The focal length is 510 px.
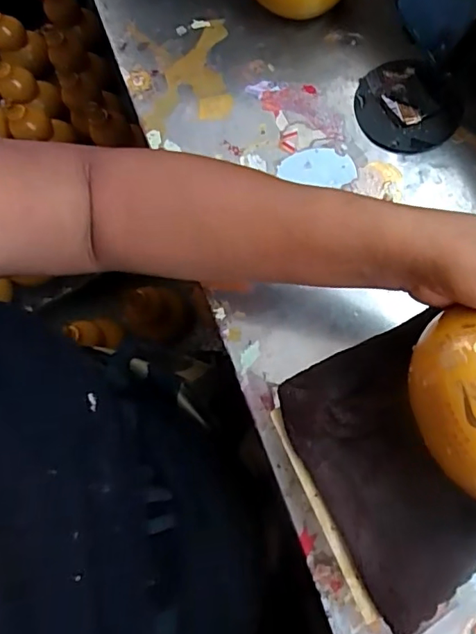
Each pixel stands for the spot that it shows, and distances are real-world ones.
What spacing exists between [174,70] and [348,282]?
0.285m

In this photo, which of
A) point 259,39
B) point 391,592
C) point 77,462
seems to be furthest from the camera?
point 259,39

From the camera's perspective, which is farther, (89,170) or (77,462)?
(89,170)

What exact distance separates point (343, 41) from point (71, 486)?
1.315ft

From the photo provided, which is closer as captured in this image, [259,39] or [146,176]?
[146,176]

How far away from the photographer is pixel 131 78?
451 mm

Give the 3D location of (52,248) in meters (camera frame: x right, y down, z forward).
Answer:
(-0.097, -0.043, 0.301)

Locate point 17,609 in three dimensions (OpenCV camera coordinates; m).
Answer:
(-0.071, 0.096, 0.218)

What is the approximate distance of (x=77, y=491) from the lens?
251mm

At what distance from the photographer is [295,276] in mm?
302

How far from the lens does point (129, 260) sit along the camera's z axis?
0.332 metres

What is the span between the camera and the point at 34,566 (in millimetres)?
227

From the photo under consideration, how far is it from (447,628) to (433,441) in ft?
0.473

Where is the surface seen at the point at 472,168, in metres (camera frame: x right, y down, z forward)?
(0.196, -0.125, 0.381)

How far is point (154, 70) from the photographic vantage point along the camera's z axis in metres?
0.451

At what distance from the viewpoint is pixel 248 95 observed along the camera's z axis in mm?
425

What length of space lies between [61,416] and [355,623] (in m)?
0.211

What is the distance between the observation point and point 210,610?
1.231ft

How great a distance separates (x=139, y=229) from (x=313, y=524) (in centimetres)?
21.2

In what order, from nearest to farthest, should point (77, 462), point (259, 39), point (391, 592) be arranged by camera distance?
point (77, 462)
point (391, 592)
point (259, 39)

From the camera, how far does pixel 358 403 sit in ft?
1.026

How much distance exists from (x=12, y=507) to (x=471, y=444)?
0.185 metres

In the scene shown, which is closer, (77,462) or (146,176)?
(77,462)
